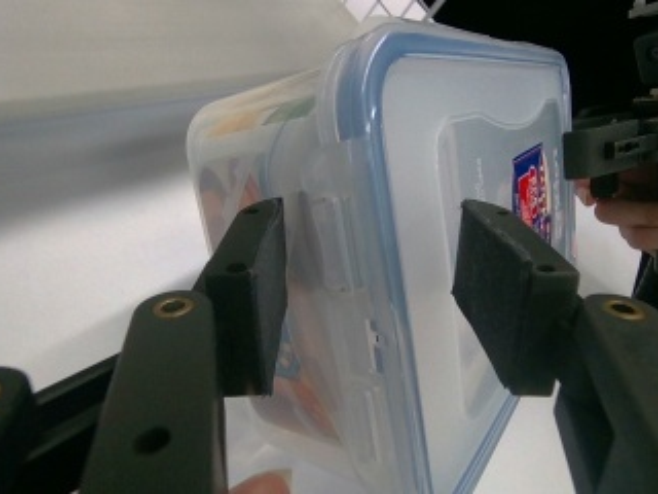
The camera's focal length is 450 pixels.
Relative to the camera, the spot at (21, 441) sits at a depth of 0.057 meters.
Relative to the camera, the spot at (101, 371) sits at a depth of 0.073 meters.
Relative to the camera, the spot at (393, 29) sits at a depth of 0.100 meters.
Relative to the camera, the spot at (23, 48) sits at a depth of 0.193 meters.
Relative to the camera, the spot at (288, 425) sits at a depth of 0.139 meters.
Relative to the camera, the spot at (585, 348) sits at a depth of 0.068 meters.
